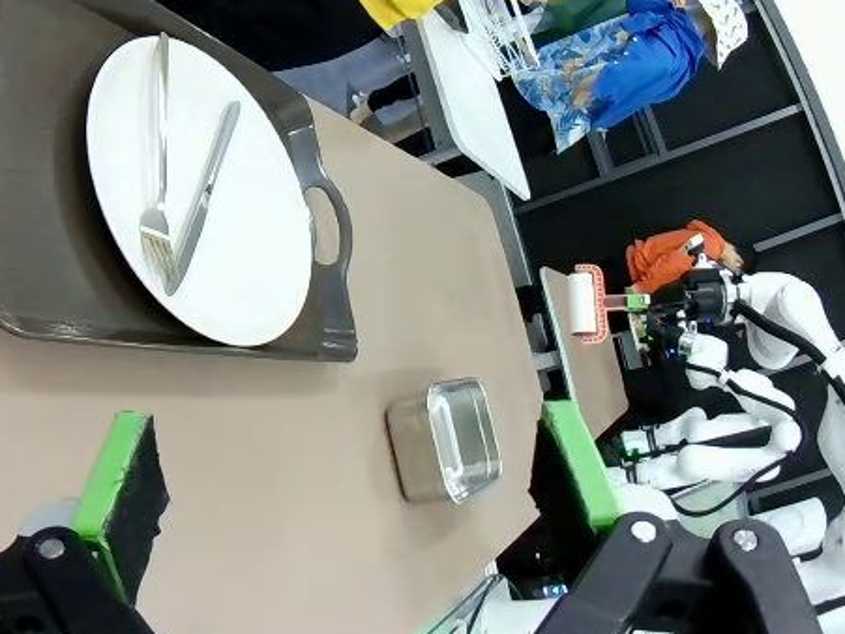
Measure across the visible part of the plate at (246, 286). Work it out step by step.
True size ≈ 24.9 cm
Edge pixels: (126, 46), (271, 338)
Size in pixels = √((271 − 126)² + (338 − 46)²) = 326 px
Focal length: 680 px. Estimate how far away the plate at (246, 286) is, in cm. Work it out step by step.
Depth = focal length × true size ÷ size in pixels = 680 × 24.9 ÷ 326 = 51.9 cm
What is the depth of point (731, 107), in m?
3.812
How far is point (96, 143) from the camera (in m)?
0.425
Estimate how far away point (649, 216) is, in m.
4.107
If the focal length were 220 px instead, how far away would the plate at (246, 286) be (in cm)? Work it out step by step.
Depth = focal length × true size ÷ size in pixels = 220 × 24.9 ÷ 326 = 16.8 cm
